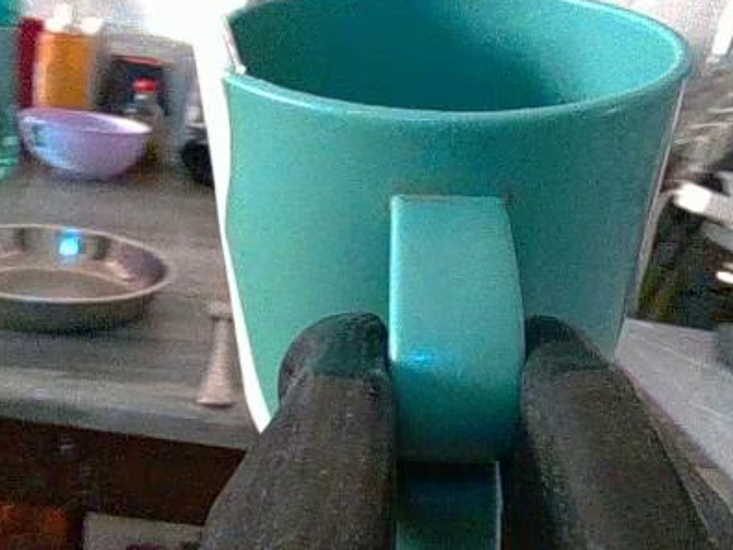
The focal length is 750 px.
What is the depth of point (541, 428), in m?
0.070
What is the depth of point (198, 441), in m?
0.394
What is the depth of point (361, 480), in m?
0.063
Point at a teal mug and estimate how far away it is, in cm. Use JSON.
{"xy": [450, 145], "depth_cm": 9.3}
